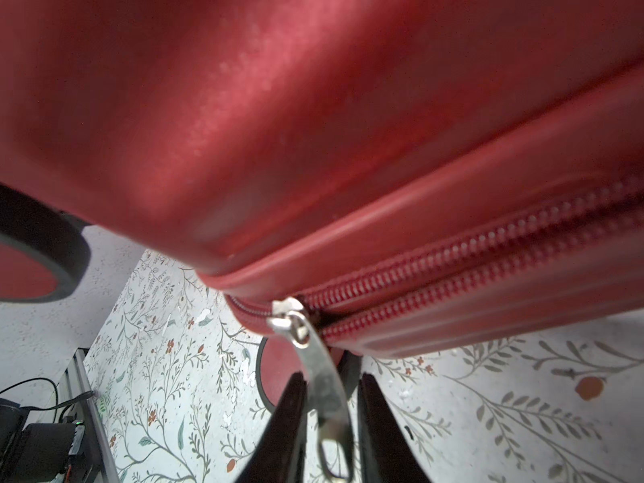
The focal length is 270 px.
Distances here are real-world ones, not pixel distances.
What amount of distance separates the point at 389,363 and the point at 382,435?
117 millimetres

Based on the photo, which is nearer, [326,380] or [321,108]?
[321,108]

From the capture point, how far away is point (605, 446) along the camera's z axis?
10.7 centimetres

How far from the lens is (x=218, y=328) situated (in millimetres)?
326

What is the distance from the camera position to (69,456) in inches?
15.56

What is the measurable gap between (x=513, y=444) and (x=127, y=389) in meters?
0.488

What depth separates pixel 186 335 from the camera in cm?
36.9

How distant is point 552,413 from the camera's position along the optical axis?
0.120 metres

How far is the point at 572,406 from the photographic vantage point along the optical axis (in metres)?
0.117

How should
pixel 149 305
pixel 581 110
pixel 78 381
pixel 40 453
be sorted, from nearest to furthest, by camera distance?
pixel 581 110, pixel 40 453, pixel 149 305, pixel 78 381

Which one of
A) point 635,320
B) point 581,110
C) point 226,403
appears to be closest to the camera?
point 581,110

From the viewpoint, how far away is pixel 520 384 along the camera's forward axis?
13.1 centimetres

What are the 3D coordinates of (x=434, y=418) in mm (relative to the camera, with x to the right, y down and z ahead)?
(63, 92, 149)

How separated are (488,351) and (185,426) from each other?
0.300 m

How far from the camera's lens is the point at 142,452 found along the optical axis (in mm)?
318

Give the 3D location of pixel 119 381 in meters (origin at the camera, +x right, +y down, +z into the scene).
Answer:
(-0.324, 0.210, 0.447)

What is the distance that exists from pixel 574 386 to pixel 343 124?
6.12 inches

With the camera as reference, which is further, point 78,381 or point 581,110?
point 78,381

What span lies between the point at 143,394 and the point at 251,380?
0.228m

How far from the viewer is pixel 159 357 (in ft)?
1.283

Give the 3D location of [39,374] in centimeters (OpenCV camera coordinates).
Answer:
(-64.8, 28.5, 64.7)

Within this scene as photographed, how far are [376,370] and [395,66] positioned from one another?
17.9 centimetres
